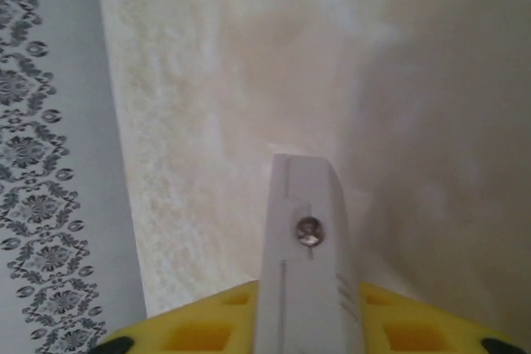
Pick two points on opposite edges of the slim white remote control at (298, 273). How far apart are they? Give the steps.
Physical span ~ 1.7 cm
Endpoints: (262, 271), (356, 277)
Apparent span = sqrt((356 - 262)**2 + (277 - 271)**2) = 94 px
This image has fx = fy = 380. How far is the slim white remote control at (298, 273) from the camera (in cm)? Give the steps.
Depth = focal length * physical span / apparent span = 380 * 1.7 / 94 = 6.9 cm
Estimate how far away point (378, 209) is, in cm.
10.1
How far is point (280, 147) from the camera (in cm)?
13.2
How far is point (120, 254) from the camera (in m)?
0.436
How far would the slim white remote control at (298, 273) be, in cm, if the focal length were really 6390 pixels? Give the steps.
Depth = focal length * physical span / apparent span = 6390 * 1.7 / 94 = 115.6 cm
